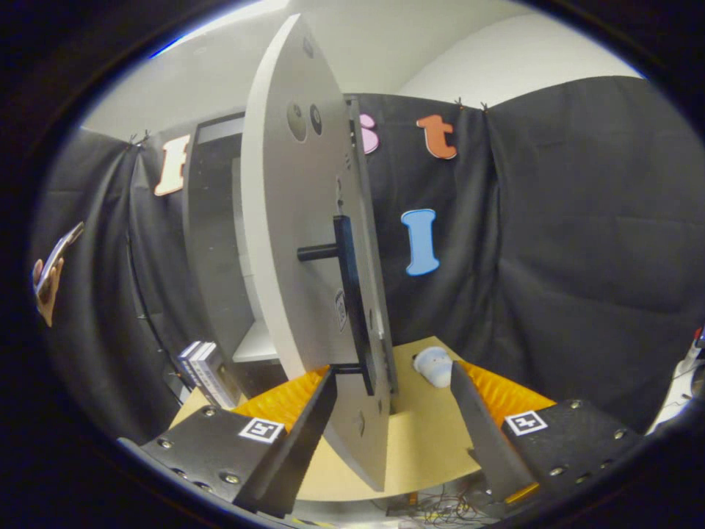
What's the straight distance from pixel (x=379, y=128) over to the square black-and-white fiducial marker seen at (x=262, y=430)? I need it in inches. -> 45.7 in
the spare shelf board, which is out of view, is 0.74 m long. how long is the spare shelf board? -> the spare shelf board is 0.74 m long.
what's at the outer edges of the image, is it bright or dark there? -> dark, with a rounded black border
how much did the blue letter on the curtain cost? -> can't tell from the photo
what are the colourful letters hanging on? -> they're on the black curtain behind the cabinet.
Give me the range from the camera to the square black-and-white fiducial marker seen at (x=262, y=430). I need it in inches. -> 2.7 in
What distance is pixel (x=550, y=310) from the camera at? I need it in inches. -> 32.1 in
Could you estimate how far pixel (x=379, y=128) is from the camera? I need it in inches. -> 36.3 in
